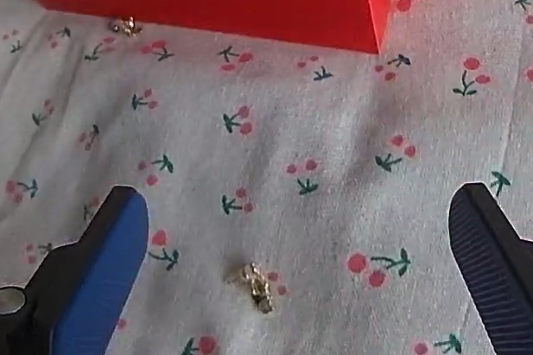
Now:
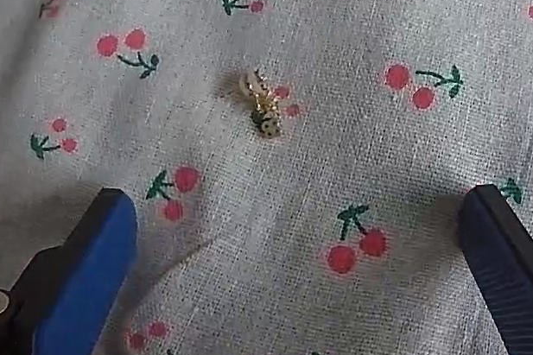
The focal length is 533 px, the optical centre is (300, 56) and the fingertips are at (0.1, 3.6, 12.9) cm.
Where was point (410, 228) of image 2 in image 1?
out of view
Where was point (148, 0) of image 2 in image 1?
[165, 204]
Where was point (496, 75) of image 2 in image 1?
[440, 251]
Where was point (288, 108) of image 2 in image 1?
[277, 289]
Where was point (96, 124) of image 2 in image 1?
[138, 308]
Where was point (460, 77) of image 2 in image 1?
[407, 258]
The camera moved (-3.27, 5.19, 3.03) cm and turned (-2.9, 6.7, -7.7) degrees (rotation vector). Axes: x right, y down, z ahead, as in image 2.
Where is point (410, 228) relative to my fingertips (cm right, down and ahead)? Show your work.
Same point in image 1: out of view, so can't triangulate
Depth by eye: about 11.1 cm
Right of the camera: about 2.4 cm
Down from the camera: about 3.8 cm
From the fingertips = (right, down, depth) - fingertips = (2.4, 3.8, 11.1) - (0.1, 3.6, 12.9) = (2.3, 0.2, -1.8) cm
Between the fingers? maybe
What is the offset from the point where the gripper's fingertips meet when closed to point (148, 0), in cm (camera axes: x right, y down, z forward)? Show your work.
Same point in image 1: (165, 204)
Lens distortion: small
With the camera's turn undone = (165, 204) rotated by (2.9, -6.7, 7.7) degrees = (81, 157)
Shift in y = 157 - 0 = 157 px
Pixels from centre = 157 - 56 = 101 px
Depth = (focal length * move down - pixels from centre * move ahead) / shift = (533 * 5.19 - 101 * 3.03) / 157 = (2766.27 - 306.03) / 157 = 2460.24 / 157 = 15.7 cm
Right of the camera = (x - centre x) * depth / focal length = (148 - 300) * 15.7 / 533 = -4.5 cm
Down from the camera = (y - centre y) * depth / focal length = (0 - 56) * 15.7 / 533 = -1.6 cm
From the fingertips = (right, down, depth) - fingertips = (-4.5, -1.6, 15.7) - (0.1, 3.6, 12.9) = (-4.6, -5.2, 2.8) cm
Between the fingers? no
